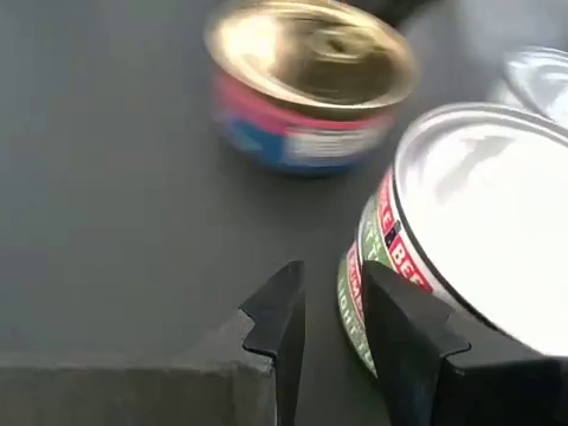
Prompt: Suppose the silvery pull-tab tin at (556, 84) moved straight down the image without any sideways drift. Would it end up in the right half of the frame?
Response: yes

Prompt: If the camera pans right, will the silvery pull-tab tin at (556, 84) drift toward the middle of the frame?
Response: yes

